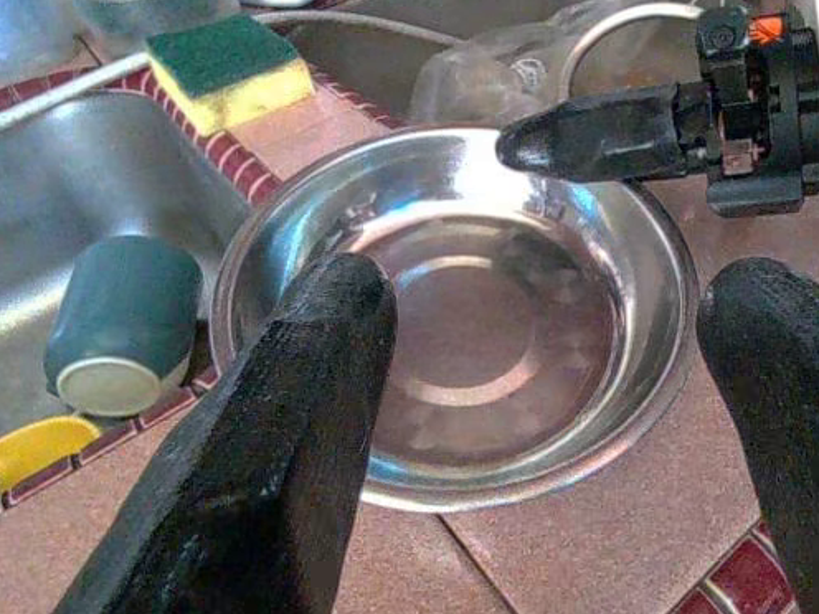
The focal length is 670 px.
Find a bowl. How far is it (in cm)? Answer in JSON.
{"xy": [549, 292], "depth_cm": 23.8}
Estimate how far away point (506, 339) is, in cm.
22.8
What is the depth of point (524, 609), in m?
0.163
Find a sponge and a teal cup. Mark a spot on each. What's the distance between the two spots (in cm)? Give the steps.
Sponge: pixel (228, 71), depth ≈ 36.3 cm
Teal cup: pixel (123, 334), depth ≈ 38.6 cm
Gap in the image plane ≈ 16.3 cm
Depth gap = 38.6 − 36.3 = 2.3 cm
Straight-line distance = √(gap in the image plane² + depth gap²) = √(16.3² + 2.3²) = 16.5 cm
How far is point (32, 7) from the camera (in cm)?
43.0
